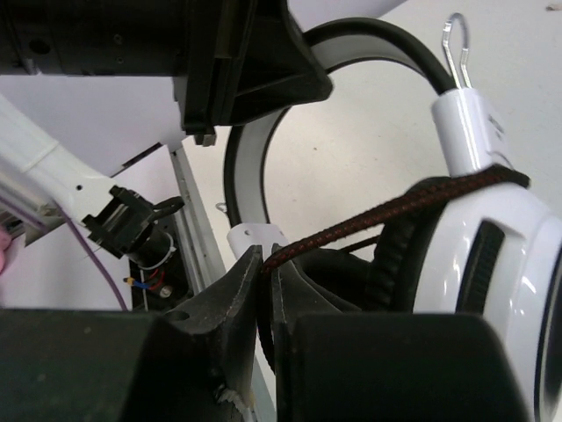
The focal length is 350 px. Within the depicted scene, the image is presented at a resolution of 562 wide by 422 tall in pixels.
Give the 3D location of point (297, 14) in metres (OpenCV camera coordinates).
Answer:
(0.032, -0.403, 0.682)

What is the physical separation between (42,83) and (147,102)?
175 mm

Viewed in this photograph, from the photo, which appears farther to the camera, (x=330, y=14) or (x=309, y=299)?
(x=330, y=14)

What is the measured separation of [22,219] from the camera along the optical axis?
0.71m

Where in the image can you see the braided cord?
[378, 214]

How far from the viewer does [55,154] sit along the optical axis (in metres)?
0.39

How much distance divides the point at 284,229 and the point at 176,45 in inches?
14.27

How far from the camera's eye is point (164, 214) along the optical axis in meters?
0.51

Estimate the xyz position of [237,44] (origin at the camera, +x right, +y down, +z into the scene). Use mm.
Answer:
(-18, -72, 143)

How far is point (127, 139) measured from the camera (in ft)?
2.37

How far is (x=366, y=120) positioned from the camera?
21.75 inches

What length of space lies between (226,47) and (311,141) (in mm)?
439

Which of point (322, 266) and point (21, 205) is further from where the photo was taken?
point (21, 205)

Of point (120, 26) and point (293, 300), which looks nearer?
point (293, 300)

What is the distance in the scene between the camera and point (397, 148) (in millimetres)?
495

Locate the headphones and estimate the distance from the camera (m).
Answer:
[479, 237], 0.118 m

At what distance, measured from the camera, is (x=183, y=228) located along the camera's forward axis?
1.909ft

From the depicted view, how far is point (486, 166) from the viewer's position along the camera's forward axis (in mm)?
127

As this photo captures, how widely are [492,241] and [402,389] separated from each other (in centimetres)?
11.0
